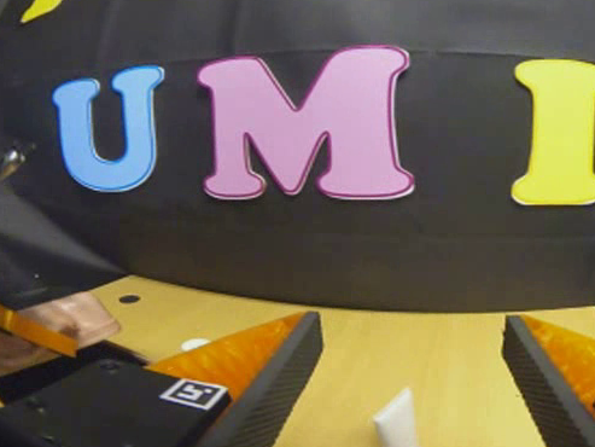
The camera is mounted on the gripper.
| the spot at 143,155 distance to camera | 69 cm. |
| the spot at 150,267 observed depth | 83 cm. |
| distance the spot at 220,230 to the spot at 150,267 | 28 cm. |
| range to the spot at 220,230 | 70 cm. |
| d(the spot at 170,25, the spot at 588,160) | 83 cm. |
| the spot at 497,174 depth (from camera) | 51 cm. |
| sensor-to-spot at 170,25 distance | 59 cm. |
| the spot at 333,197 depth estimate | 60 cm. |
